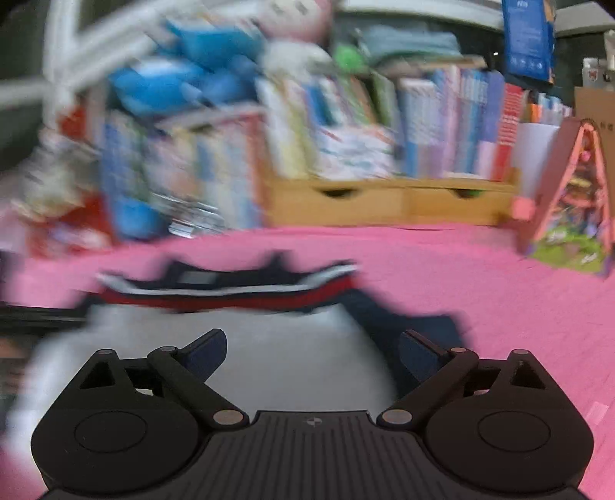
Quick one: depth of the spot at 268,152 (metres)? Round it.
0.51 metres or so.

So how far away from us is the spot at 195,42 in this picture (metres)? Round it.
Maybe 0.38 metres.

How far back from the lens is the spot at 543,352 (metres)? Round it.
It's 0.20 metres away.

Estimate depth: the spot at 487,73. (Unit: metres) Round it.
Estimated at 0.39 metres.

